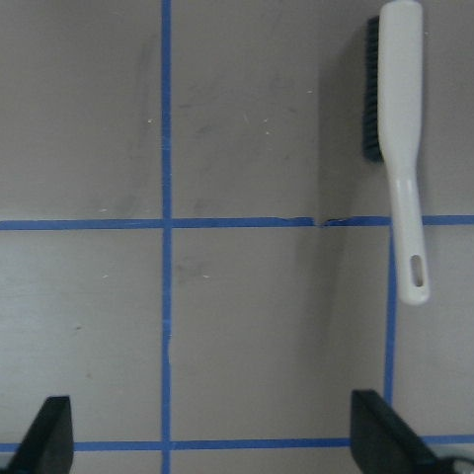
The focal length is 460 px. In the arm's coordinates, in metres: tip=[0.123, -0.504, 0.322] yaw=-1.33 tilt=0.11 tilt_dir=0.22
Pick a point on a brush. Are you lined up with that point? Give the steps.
Brush: at (392, 118)
Where the gripper would land: (188, 294)
Error right in the picture ≈ 0.189 m
Error up in the picture ≈ 0.164 m
Picture right, in the arm's axes = (cos(yaw), sin(yaw)) = (cos(-1.33), sin(-1.33)) = (0.238, -0.971)
Picture up, in the arm's axes = (-sin(yaw), cos(yaw)) = (0.971, 0.238)
Move = error right × picture right + error up × picture up = 0.189 × (0.238, -0.971) + 0.164 × (0.971, 0.238) = (0.204, -0.144) m
Target = tip + move = (0.123, -0.504) + (0.204, -0.144) = (0.327, -0.648) m
Length of the move = √(0.204² + (-0.144)²) = 0.250 m
Lined up (within 0.02 m)? 0.250 ≥ 0.02, so no
